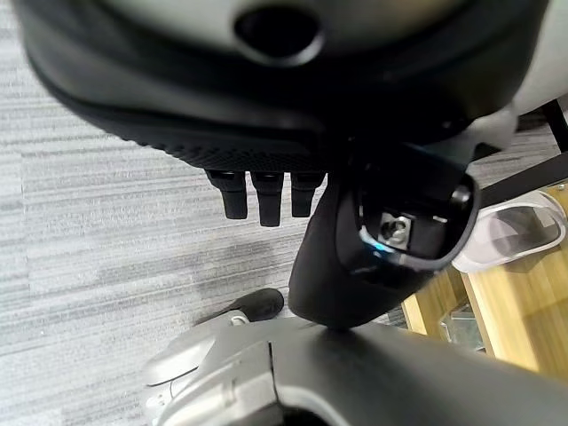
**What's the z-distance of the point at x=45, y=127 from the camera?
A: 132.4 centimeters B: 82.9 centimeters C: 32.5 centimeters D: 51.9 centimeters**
D

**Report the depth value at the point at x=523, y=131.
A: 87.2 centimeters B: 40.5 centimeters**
A

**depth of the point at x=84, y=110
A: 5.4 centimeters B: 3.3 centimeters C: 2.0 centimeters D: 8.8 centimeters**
A

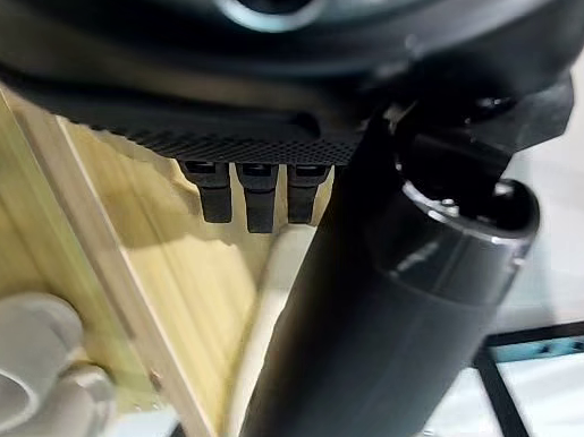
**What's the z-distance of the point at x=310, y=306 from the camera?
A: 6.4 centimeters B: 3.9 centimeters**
A

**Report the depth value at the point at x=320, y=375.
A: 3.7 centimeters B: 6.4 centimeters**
B

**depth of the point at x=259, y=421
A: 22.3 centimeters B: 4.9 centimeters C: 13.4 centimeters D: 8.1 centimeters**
D

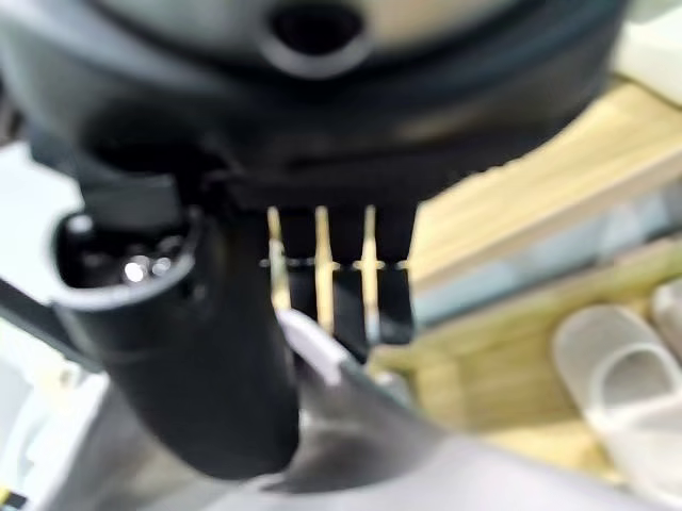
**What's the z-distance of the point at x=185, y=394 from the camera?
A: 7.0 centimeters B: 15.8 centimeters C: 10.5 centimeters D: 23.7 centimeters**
A

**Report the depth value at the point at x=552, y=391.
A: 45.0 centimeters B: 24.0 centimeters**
A

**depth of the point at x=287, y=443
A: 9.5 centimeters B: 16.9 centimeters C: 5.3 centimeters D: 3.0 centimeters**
A

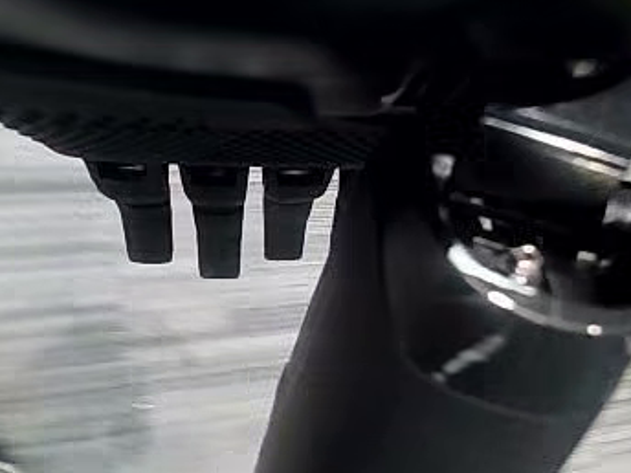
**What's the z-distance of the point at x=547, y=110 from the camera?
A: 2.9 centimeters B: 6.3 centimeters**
B

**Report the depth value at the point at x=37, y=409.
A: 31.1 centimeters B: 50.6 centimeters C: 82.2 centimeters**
B

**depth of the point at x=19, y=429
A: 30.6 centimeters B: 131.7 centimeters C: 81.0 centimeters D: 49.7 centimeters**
D

